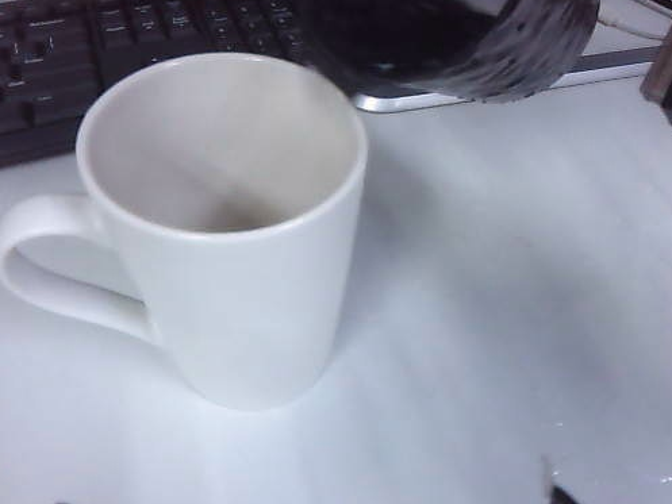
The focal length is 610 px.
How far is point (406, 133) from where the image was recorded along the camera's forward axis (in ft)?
1.233

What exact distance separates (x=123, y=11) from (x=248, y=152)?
21.6 centimetres

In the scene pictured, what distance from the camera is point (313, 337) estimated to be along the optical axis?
0.751 ft

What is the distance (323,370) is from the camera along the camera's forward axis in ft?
0.890

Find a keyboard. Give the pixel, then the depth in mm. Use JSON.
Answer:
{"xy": [20, 65], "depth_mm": 360}

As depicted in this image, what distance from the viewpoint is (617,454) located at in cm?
25.3

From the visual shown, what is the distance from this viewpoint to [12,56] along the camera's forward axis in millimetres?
366

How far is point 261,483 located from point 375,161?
0.633 feet

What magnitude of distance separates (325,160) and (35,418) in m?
0.162

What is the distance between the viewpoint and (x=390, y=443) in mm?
254

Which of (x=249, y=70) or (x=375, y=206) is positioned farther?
(x=375, y=206)

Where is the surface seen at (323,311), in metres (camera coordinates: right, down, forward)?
(-0.004, 0.021, 0.220)

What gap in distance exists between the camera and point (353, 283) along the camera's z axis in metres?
0.305

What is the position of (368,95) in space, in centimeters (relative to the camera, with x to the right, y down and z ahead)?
(2.0, -9.7, 38.2)

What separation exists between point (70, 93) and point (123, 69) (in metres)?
0.032

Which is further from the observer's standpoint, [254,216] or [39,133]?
[39,133]

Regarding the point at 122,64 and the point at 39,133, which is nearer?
the point at 39,133

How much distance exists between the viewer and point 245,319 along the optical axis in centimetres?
19.8
